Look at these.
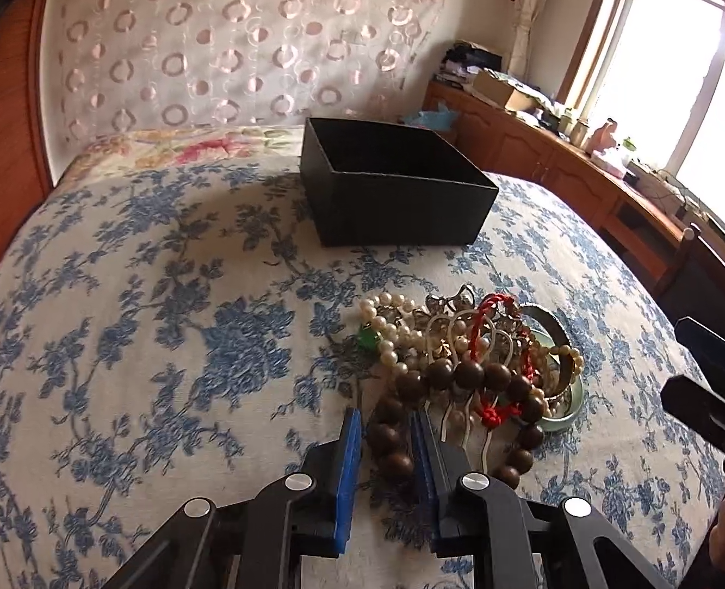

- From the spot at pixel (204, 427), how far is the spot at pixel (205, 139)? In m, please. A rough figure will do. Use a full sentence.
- The actual distance between the spot at pixel (204, 427) and the spot at pixel (205, 139) is close to 1.25 meters.
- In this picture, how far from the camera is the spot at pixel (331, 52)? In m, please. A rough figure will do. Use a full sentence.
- Along the camera's viewing axis, the spot at pixel (331, 52) is 1.62 meters out.
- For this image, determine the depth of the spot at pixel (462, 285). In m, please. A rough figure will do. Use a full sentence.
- In this image, the depth of the spot at pixel (462, 285) is roughly 0.23 meters.
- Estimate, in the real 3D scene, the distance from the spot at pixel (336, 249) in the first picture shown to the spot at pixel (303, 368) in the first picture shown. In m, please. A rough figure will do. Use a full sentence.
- A straight line from the spot at pixel (336, 249) in the first picture shown to the spot at pixel (303, 368) in the first picture shown would be 0.10 meters long.
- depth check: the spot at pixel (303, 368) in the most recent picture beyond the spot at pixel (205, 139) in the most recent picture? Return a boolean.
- false
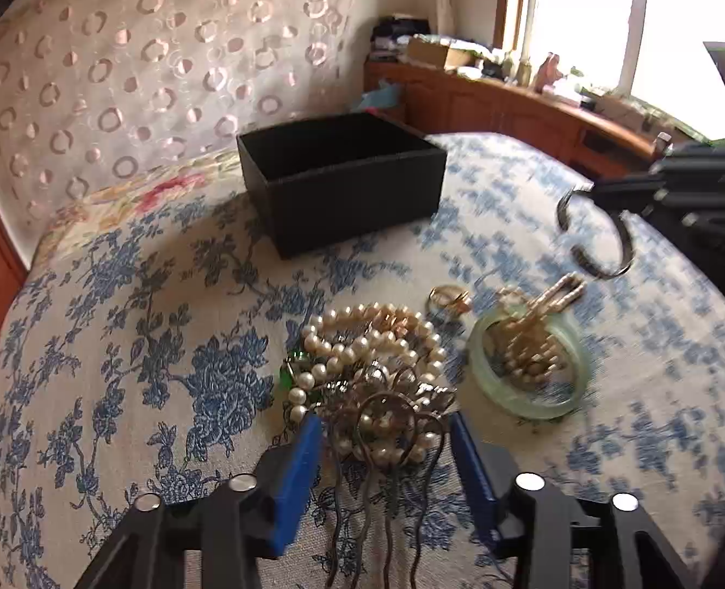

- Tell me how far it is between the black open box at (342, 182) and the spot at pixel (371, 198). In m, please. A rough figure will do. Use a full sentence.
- The distance separating the black open box at (342, 182) and the spot at pixel (371, 198) is roughly 0.03 meters.
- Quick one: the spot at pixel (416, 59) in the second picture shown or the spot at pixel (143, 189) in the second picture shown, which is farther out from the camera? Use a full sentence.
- Seen from the camera, of the spot at pixel (143, 189) in the second picture shown and the spot at pixel (416, 59) in the second picture shown the further one is the spot at pixel (416, 59) in the second picture shown.
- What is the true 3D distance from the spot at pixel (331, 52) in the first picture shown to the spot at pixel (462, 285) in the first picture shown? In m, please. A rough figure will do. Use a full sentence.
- The spot at pixel (462, 285) in the first picture shown lies at a distance from the spot at pixel (331, 52) in the first picture shown of about 2.04 meters.
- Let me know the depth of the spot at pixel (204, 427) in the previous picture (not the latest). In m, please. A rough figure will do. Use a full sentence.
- Relative to the camera, the spot at pixel (204, 427) in the previous picture (not the latest) sits at a depth of 0.13 meters.
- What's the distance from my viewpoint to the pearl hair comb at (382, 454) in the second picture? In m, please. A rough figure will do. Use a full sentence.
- The pearl hair comb at (382, 454) in the second picture has a depth from the camera of 0.13 meters.
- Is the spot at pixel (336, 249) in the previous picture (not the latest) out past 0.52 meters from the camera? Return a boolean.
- false
